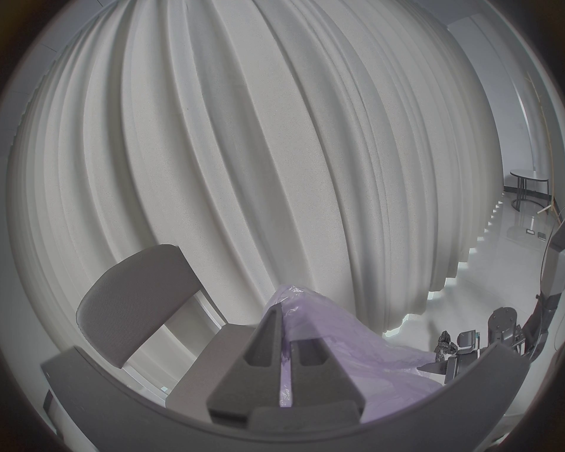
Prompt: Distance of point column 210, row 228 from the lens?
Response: Approx. 43.6cm

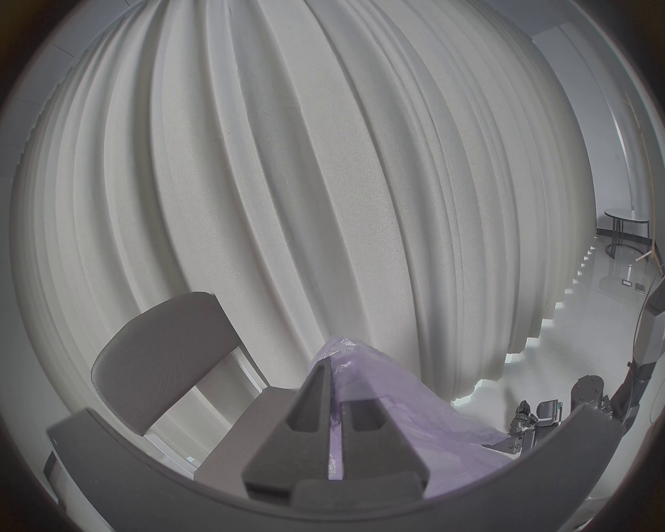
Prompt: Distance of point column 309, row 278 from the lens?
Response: Approx. 36.8cm

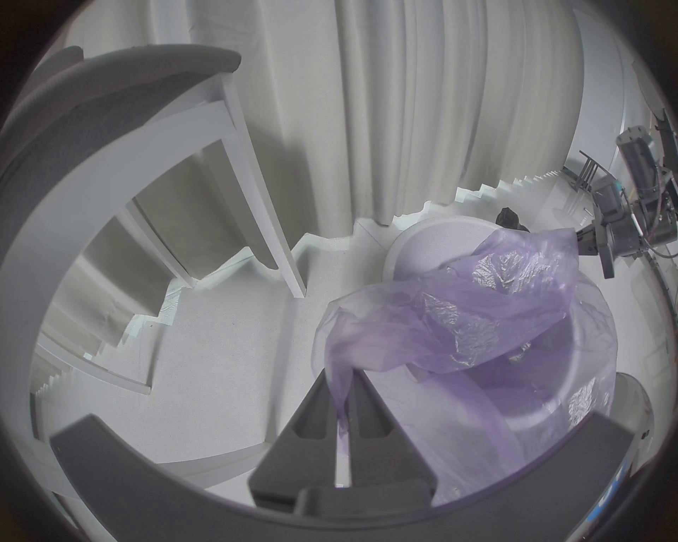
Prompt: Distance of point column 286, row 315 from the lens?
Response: Approx. 41.5cm

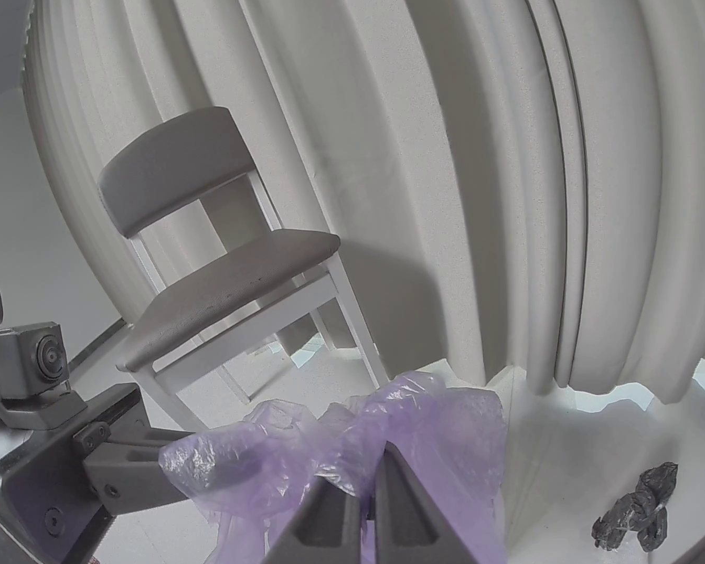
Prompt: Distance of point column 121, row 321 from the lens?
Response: Approx. 228.7cm

